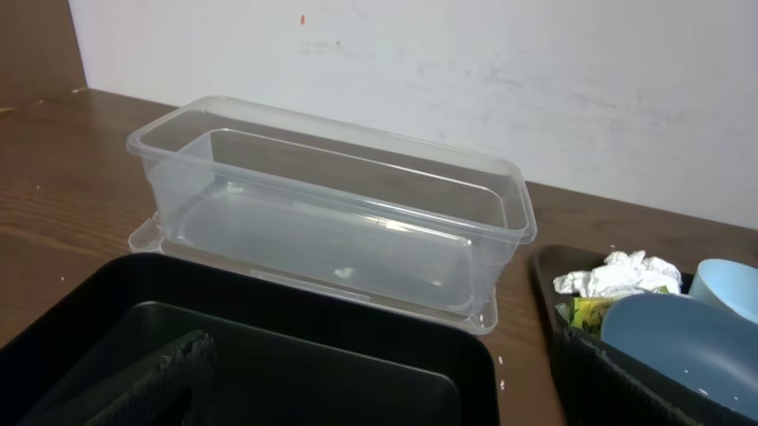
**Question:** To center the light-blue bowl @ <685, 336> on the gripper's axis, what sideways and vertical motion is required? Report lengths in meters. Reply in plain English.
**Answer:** The alignment correction needed for the light-blue bowl @ <685, 336> in the end effector's frame is 0.257 meters to the right and 0.163 meters down.

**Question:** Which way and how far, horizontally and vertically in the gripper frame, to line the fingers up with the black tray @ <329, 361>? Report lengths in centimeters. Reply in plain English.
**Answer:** To line the gripper up with the black tray @ <329, 361> in its own frame, it should move 3.7 centimeters to the left and 14.5 centimeters down.

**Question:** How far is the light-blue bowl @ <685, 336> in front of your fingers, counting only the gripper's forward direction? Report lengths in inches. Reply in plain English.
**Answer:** Ignoring sideways offset, the light-blue bowl @ <685, 336> is ahead of the fingertips along the approach axis by 6.8 inches.

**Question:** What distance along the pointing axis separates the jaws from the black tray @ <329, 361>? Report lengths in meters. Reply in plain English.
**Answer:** The black tray @ <329, 361> lies ahead of the gripper tips, along the gripper axis, by 0.131 meters.

